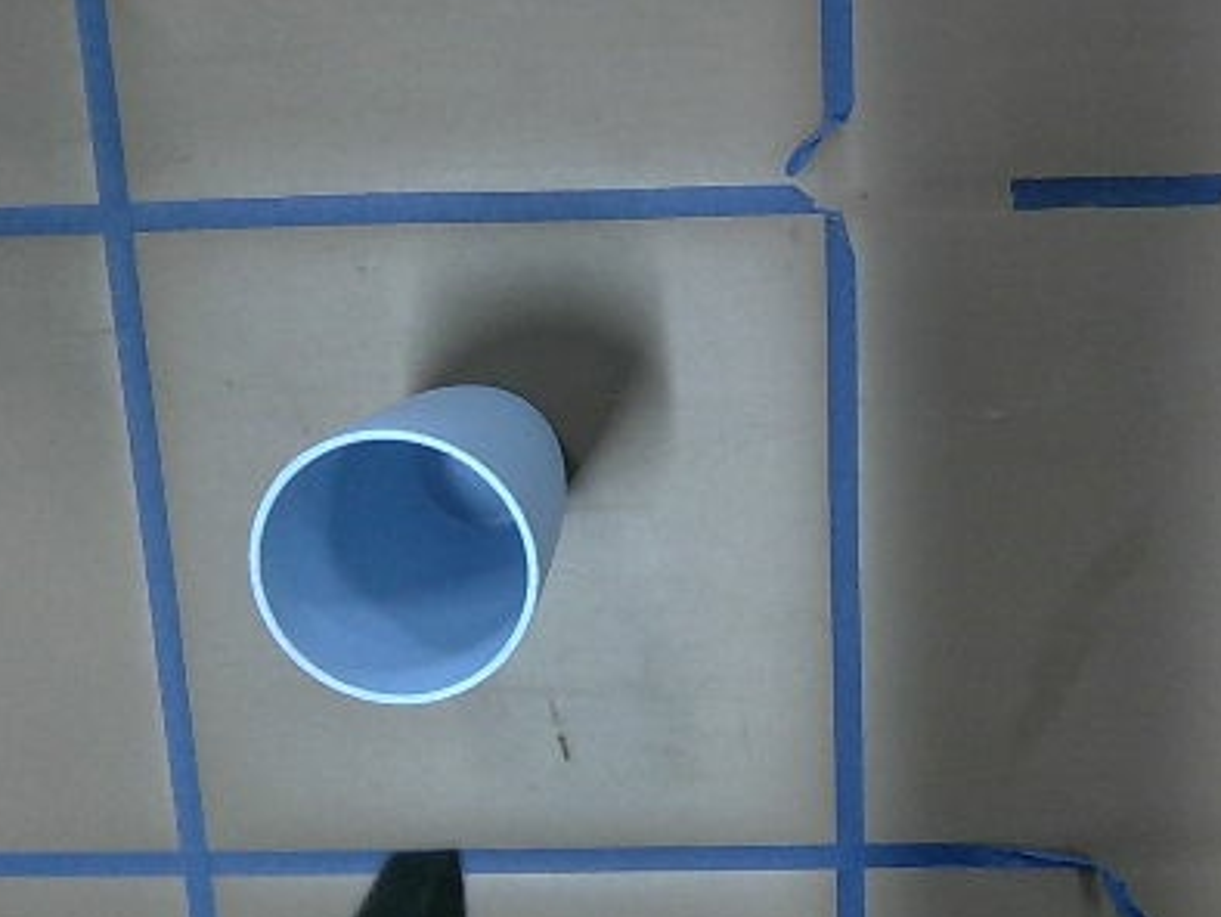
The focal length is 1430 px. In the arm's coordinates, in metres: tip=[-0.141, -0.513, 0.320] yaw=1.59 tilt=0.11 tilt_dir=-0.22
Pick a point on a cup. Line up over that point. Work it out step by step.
Cup: pixel (404, 540)
Where the gripper would land: (863, 312)
Error right in the image: about -0.150 m
Error up in the image: about -0.069 m
Image right, in the arm's axes = (cos(yaw), sin(yaw)) = (cos(1.59), sin(1.59)) = (-0.019, 1.000)
Image up, in the arm's axes = (-sin(yaw), cos(yaw)) = (-1.000, -0.019)
Move = error right * image right + error up * image up = -0.150 * (-0.019, 1.000) + (-0.069) * (-1.000, -0.019) = (0.072, -0.149) m
Goal = tip + move = (-0.141, -0.513) + (0.072, -0.149) = (-0.069, -0.662) m
Length of the move = sqrt(0.072^2 + (-0.149)^2) = 0.165 m
Lined up to begin with (within 0.02 m)? 0.165 >= 0.02, so no
